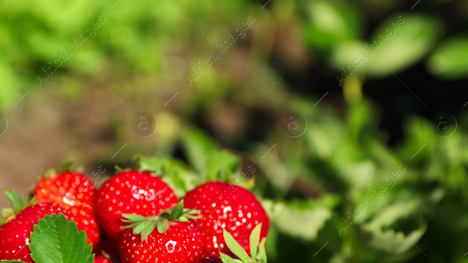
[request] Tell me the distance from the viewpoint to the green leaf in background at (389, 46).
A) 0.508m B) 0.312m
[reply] A) 0.508m
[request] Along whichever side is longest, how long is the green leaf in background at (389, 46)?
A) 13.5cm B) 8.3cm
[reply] B) 8.3cm
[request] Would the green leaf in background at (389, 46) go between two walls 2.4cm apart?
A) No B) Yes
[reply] A) No
